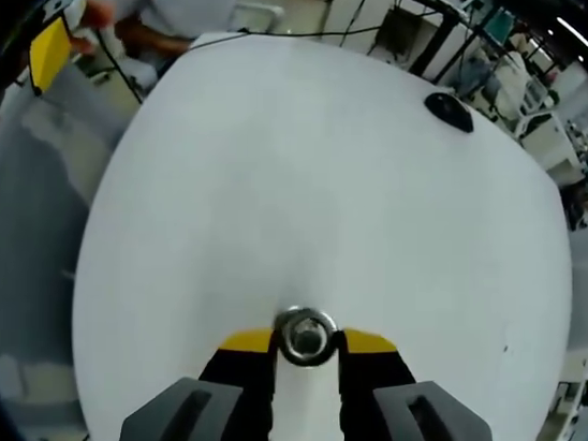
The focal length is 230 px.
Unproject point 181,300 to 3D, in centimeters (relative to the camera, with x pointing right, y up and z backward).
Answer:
(-9.9, -6.9, -17.3)

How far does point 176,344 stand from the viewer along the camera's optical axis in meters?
0.160

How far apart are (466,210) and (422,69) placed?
514 millimetres

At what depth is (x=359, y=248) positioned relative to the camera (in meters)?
0.208

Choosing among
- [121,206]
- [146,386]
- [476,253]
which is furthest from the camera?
[476,253]

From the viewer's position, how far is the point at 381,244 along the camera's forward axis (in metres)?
0.212

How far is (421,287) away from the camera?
203mm

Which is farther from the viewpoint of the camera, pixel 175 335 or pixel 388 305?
pixel 388 305

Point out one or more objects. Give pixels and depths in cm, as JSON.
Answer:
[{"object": "washer", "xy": [306, 319], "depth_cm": 12.1}]

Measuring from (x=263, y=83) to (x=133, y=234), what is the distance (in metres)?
0.239

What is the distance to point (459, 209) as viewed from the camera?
0.240m

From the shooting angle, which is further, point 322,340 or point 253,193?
point 253,193

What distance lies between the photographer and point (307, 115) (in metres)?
0.250

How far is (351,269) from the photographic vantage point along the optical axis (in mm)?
200

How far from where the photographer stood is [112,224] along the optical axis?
183mm

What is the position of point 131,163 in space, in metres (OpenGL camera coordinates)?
(-0.186, 0.067, -0.206)

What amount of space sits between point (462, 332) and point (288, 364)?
0.689ft

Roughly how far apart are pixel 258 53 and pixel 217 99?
0.125 m
